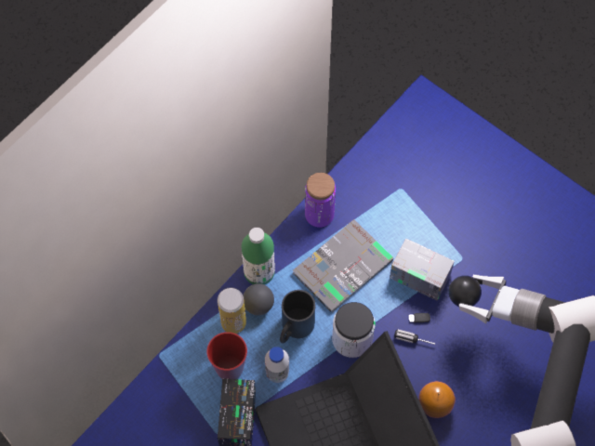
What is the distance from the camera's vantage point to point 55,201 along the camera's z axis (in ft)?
8.125

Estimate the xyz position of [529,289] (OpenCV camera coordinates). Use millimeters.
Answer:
(497, 142, 2706)

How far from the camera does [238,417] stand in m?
2.506

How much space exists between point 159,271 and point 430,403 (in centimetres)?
92.2

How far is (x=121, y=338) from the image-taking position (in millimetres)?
3254

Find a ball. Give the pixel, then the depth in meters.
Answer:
[258,299], 2.626 meters

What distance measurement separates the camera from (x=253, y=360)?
2.637 meters

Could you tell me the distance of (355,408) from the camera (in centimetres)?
258.1

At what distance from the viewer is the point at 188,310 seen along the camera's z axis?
11.650 feet

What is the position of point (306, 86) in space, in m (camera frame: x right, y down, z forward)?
(0.022, -0.346, 3.208)

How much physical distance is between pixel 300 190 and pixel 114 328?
79.5 cm

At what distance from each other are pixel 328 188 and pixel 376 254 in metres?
0.192

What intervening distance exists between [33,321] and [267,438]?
1.935 ft

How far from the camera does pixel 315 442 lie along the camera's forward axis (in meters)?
2.550

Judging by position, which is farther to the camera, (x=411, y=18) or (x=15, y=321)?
(x=411, y=18)

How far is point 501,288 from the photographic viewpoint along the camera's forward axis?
8.342 ft

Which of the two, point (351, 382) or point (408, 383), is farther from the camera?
point (351, 382)

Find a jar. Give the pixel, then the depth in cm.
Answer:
(352,329), 254.4 cm

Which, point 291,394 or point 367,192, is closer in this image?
point 291,394
